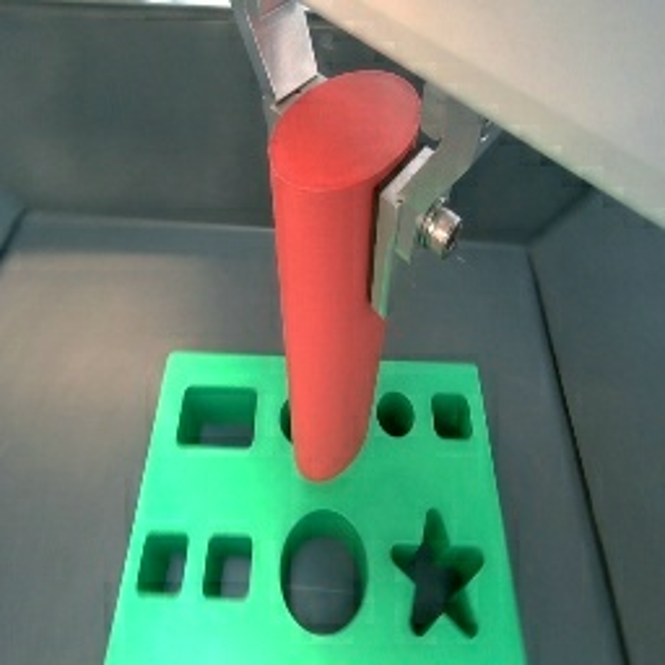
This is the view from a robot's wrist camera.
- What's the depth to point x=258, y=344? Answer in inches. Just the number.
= 14.5
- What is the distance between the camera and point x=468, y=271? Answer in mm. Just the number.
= 411
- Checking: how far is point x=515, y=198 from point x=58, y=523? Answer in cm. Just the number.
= 44.5
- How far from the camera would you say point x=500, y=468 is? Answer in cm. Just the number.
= 32.3
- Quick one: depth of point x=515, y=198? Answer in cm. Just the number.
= 39.4
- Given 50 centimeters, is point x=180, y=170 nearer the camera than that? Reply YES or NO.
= YES
